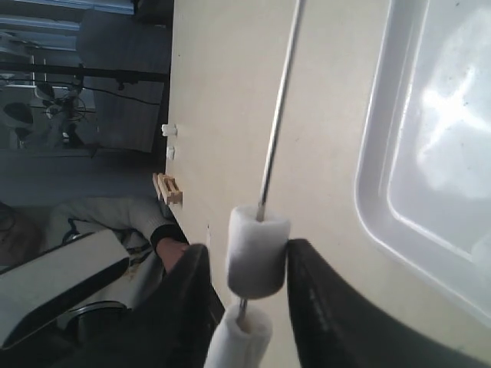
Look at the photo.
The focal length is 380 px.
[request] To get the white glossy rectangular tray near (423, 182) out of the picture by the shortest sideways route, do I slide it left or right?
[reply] right
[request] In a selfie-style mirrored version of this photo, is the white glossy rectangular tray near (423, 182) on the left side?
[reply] yes
